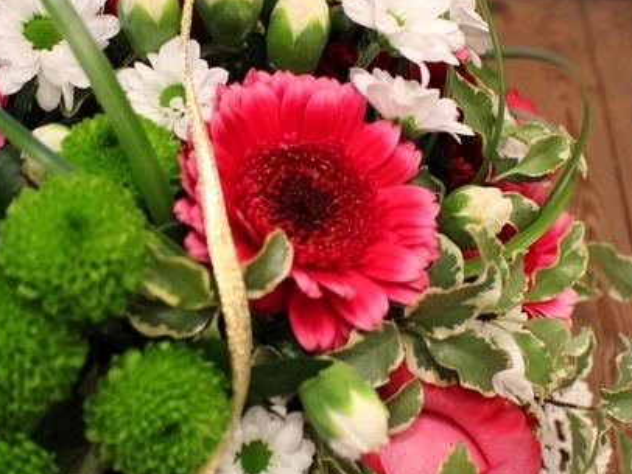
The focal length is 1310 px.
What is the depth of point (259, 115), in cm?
45.2
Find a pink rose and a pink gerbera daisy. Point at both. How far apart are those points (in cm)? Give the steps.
Pink rose: at (491, 459), depth ≈ 47.3 cm
Pink gerbera daisy: at (319, 201), depth ≈ 44.9 cm
Gap in the image plane ≈ 11.1 cm
Depth gap = 47.3 - 44.9 = 2.4 cm
Total distance = √(gap in the image plane² + depth gap²) = √(11.1² + 2.4²) = 11.4 cm
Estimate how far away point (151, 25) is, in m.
0.473
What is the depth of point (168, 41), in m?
0.474
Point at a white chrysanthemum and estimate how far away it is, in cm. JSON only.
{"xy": [39, 34], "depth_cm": 47.1}
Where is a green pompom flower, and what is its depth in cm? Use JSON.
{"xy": [75, 246], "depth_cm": 39.4}
